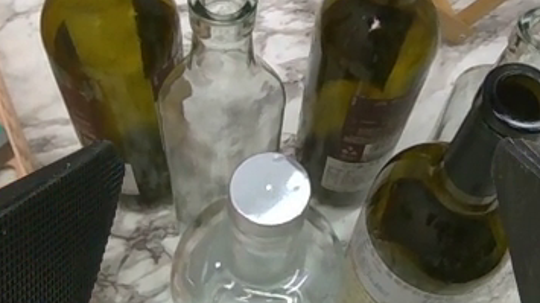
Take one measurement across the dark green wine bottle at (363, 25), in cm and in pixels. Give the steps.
Physical size ≈ 7.0 cm
Endpoints: (320, 8), (434, 54)
Size in the image = √((434 - 320)² + (54 - 8)²) = 123 px
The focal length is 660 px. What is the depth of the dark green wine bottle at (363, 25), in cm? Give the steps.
Distance from the camera = focal length × physical size / size in the image = 660 × 7.0 / 123 = 37.6 cm
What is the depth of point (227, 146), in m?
0.339
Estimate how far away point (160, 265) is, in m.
0.468
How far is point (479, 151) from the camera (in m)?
0.244
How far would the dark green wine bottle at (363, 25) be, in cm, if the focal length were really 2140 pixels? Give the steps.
Distance from the camera = focal length × physical size / size in the image = 2140 × 7.0 / 123 = 121.8 cm
